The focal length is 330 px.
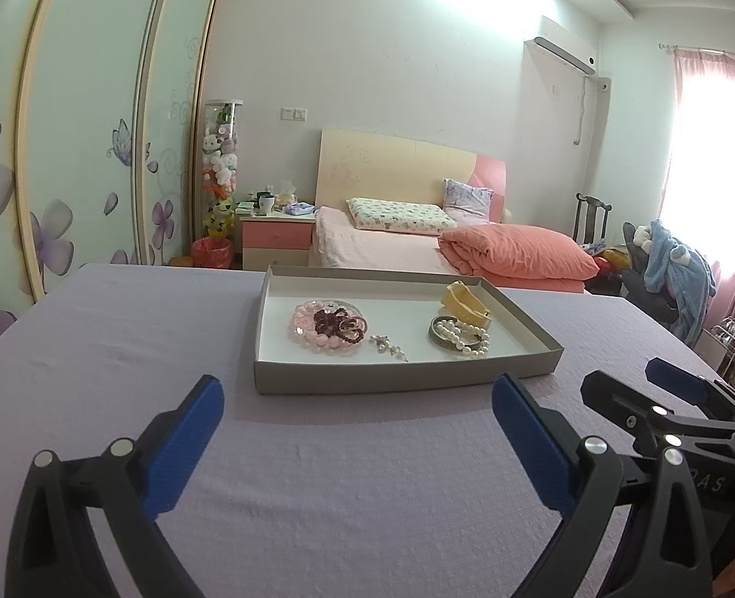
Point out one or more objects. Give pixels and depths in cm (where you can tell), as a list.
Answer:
- lavender textured tablecloth (307, 500): 17.7 cm
- pink round-bead bracelet (310, 337)
- salmon-pink folded duvet (520, 255): 127.0 cm
- dark red beaded strand (334, 321)
- white pearl bracelet (462, 336)
- wide strap (464, 302)

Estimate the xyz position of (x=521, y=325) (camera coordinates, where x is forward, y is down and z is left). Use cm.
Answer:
(39.9, 3.6, -20.4)

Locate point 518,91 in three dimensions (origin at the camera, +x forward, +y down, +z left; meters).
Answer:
(2.119, -1.712, -1.282)

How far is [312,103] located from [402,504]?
2.28m

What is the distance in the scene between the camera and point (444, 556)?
0.488ft

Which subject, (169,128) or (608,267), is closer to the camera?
(169,128)

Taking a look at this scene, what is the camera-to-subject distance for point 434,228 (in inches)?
76.19

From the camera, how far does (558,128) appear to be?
2328 mm

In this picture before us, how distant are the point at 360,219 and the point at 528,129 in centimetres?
178.9

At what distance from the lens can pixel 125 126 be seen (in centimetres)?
93.5

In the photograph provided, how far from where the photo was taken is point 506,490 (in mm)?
196

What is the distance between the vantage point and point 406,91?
6.520ft

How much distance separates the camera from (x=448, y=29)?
5.894ft

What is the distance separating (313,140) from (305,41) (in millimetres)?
749

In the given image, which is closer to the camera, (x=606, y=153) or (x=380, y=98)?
(x=380, y=98)

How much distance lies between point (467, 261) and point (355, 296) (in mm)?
1180

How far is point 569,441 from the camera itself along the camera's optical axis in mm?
64

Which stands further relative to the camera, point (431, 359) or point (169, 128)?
point (169, 128)
